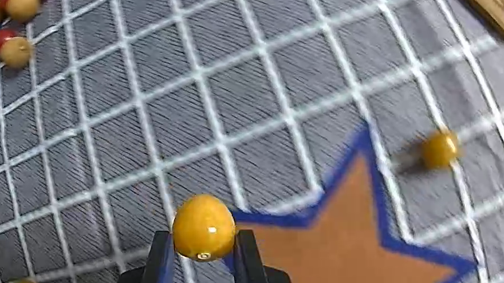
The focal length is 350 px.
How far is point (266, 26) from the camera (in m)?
0.194
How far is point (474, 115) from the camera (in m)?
0.152
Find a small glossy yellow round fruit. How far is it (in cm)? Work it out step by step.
Pixel: (202, 227)
Endpoints: (203, 194), (203, 260)
Size in pixels = 260 − 194 = 66 px
Physical size ≈ 2.3 cm
Depth = focal length × physical size ÷ size in pixels = 350 × 2.3 ÷ 66 = 12.2 cm
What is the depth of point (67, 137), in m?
0.223
